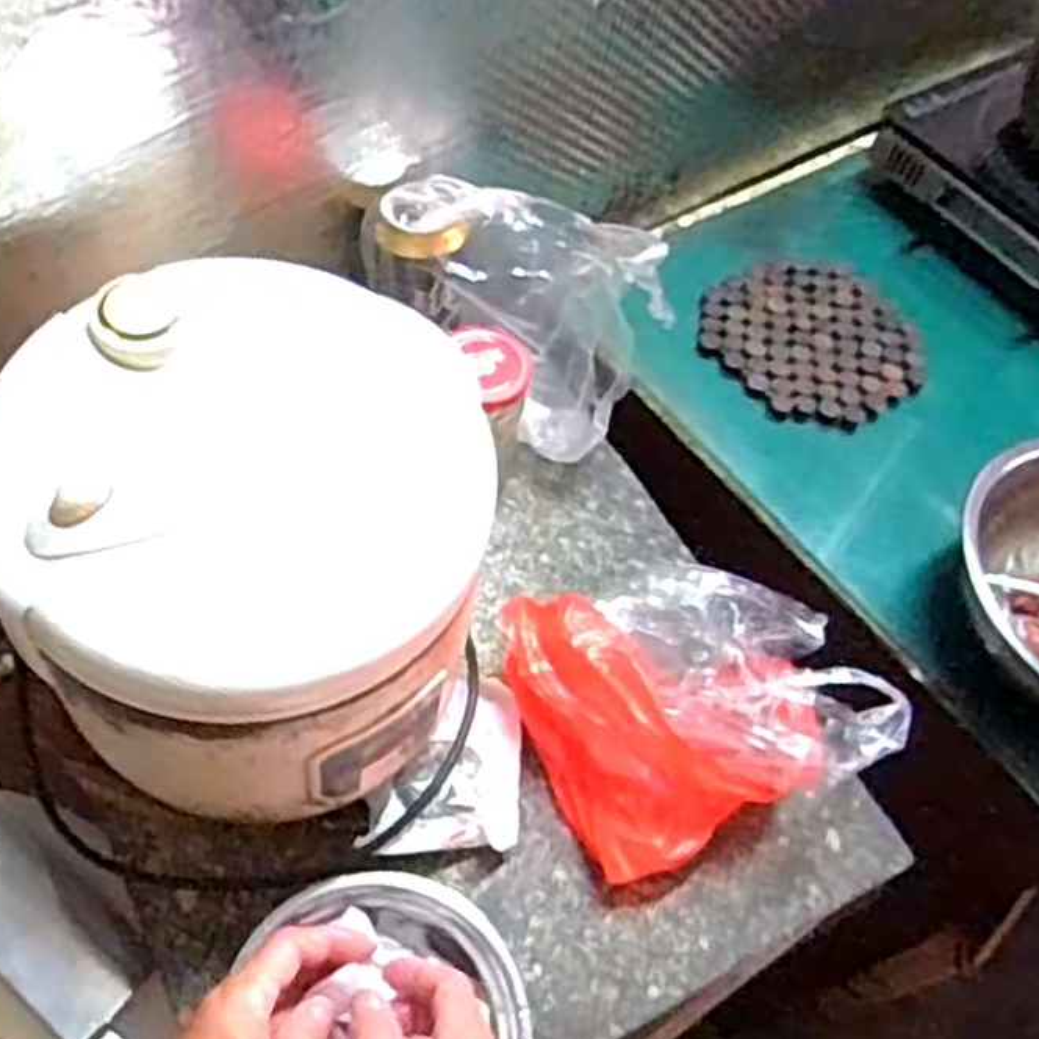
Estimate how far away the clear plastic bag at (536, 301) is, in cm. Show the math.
Edges: (376, 199), (607, 434)
Real size ≈ 22.9 cm
Apparent size = √((607 - 376)² + (434 - 199)²) = 330 px
Focal length ≈ 1050 px
Distance from the camera = focal length · real size / apparent size = 1050 · 22.9 / 330 = 72.9 cm
